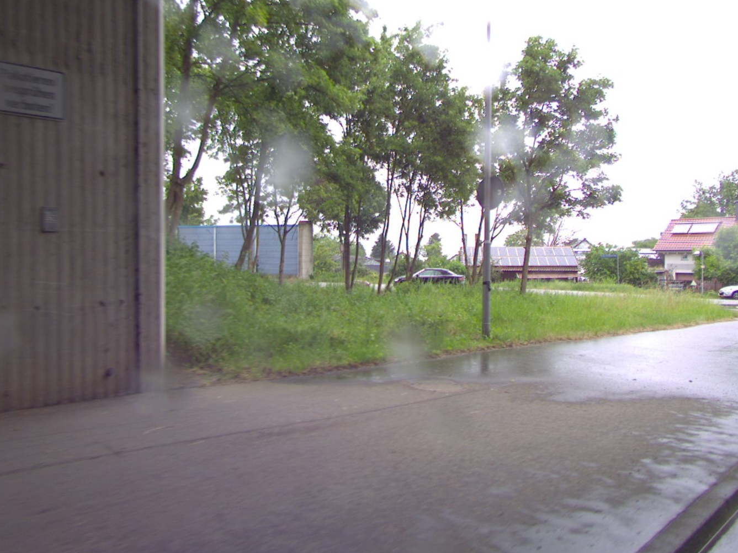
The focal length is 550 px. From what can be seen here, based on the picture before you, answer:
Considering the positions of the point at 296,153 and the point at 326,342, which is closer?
the point at 326,342

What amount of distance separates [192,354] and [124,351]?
1.68 meters

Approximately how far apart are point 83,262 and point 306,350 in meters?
3.05

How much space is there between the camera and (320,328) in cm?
816

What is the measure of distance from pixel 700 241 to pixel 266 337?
54418mm

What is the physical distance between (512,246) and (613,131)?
3391 centimetres

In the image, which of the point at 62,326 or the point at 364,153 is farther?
the point at 364,153

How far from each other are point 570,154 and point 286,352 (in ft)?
46.6

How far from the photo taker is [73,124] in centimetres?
498

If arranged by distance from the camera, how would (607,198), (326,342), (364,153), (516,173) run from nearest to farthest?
1. (326,342)
2. (364,153)
3. (607,198)
4. (516,173)

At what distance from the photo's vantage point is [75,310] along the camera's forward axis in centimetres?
503

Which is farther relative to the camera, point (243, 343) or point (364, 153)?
point (364, 153)

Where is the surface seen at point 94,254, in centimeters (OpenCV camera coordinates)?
(-265, -20, 516)

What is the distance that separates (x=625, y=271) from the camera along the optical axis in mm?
45383

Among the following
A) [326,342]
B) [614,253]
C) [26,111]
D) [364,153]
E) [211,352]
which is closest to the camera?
[26,111]

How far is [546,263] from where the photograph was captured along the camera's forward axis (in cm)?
4999

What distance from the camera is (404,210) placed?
947 inches

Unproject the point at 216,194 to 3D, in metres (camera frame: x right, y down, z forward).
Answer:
(-8.32, -4.29, 29.43)

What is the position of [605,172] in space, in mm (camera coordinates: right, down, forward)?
(7708, -3260, 18259)

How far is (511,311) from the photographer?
481 inches

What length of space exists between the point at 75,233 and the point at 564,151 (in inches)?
752

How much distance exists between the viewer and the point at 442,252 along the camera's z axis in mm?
51093

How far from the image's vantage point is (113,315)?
5258 millimetres
